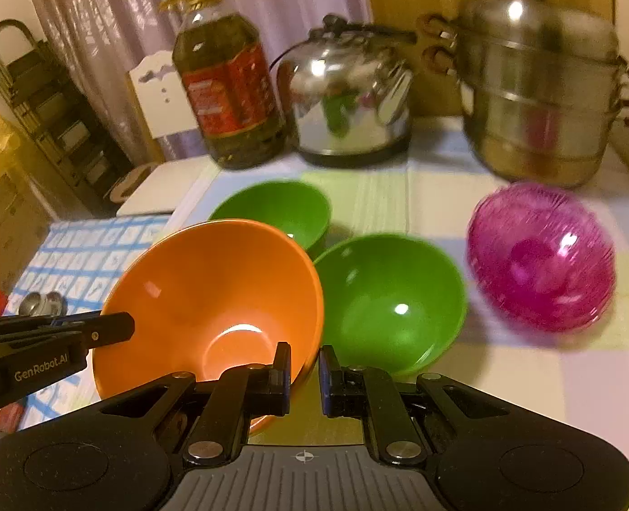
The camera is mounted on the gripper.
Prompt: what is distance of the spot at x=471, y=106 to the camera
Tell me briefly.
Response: About 43.3 cm from the camera.

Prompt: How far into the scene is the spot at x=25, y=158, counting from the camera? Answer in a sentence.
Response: The depth is 131.5 cm.

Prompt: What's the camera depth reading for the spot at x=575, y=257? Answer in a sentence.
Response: The depth is 31.0 cm.

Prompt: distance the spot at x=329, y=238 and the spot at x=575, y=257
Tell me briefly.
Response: About 32.2 cm, straight-line.

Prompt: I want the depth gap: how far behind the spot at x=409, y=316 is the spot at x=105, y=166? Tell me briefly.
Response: Something like 165.2 cm.

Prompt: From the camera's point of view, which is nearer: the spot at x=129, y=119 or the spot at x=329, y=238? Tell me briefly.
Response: Closer: the spot at x=329, y=238

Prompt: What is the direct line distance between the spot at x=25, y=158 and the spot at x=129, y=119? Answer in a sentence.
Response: The distance is about 72.2 cm.

